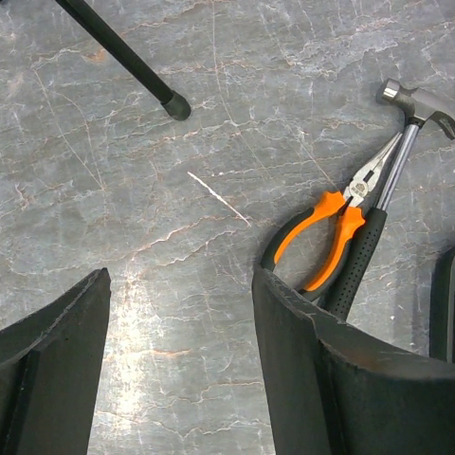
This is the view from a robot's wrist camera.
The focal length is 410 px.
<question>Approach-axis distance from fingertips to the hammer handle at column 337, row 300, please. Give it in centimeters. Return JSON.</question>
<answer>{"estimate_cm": 8.1}</answer>
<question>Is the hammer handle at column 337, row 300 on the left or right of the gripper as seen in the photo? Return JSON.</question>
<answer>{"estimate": "right"}</answer>
